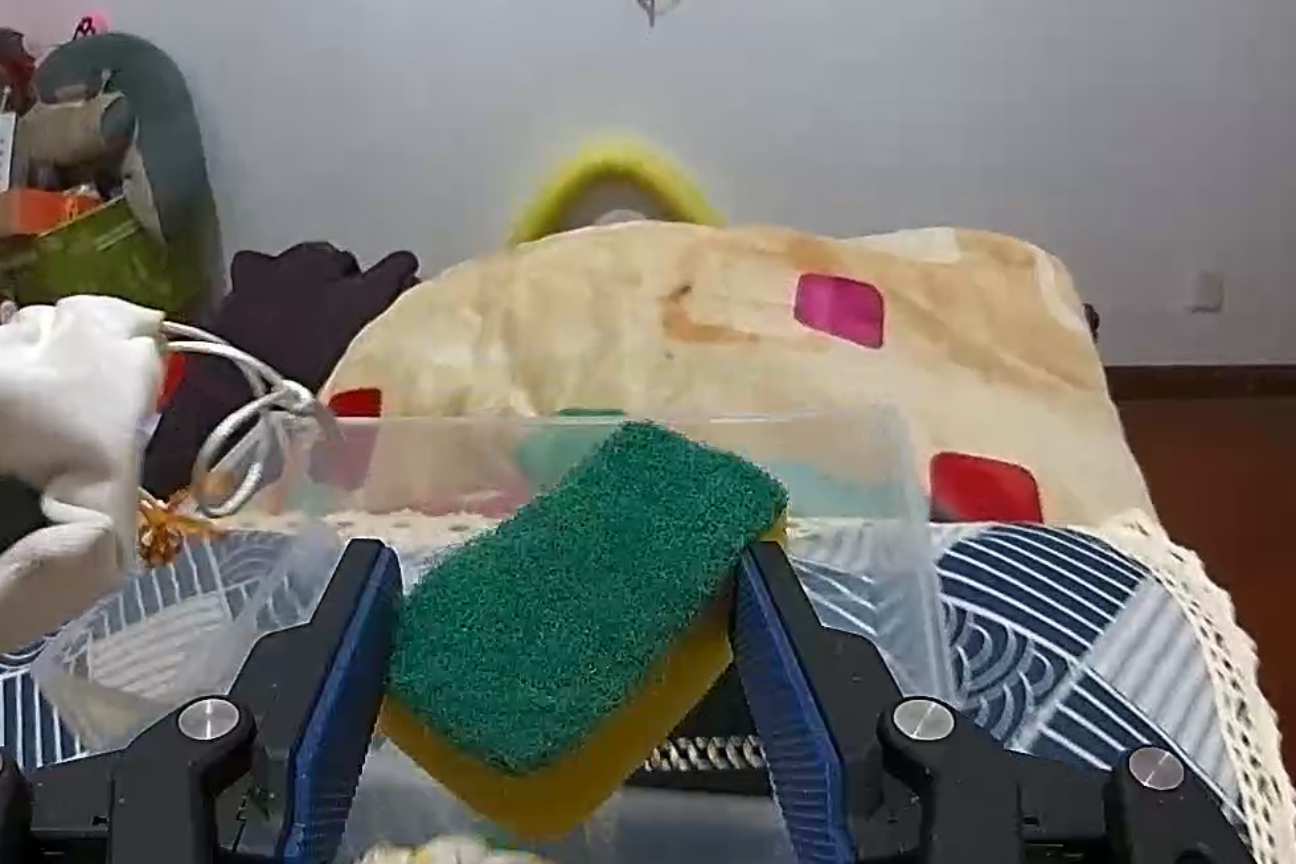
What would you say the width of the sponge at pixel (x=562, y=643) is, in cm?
About 4.0 centimetres across.
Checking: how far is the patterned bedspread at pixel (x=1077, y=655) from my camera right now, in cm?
Roughly 21.1 centimetres.
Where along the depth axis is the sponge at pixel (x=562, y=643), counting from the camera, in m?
About 0.109 metres.
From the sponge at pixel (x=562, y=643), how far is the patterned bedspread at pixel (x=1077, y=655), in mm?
It comes to 202 millimetres.
